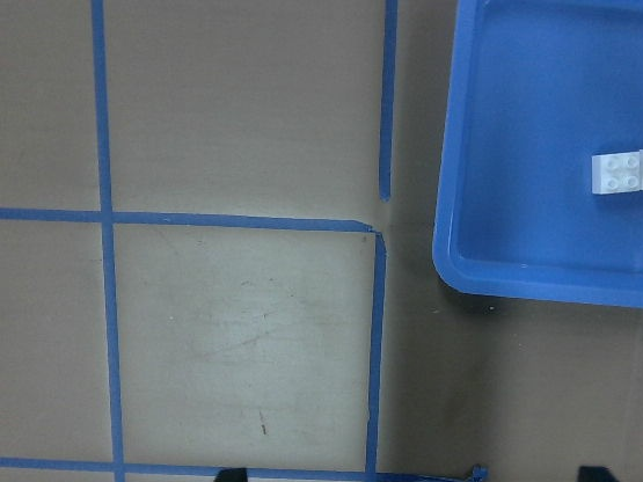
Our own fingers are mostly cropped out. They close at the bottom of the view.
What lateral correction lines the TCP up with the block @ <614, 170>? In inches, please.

With respect to the gripper tips, the lateral displacement of the block @ <614, 170> is 7.3 in to the right.

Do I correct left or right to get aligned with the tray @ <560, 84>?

With respect to the fingers, the tray @ <560, 84> is located on the right.

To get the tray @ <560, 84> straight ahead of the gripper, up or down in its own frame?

For pointing at the tray @ <560, 84>, the required vertical shift in the tool frame is up.

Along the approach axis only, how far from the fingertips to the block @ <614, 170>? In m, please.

The axial distance from the jaws to the block @ <614, 170> is 0.291 m.

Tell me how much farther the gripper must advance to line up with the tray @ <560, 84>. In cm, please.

The along-axis distance from the fingertips to the tray @ <560, 84> works out to 30.5 cm.

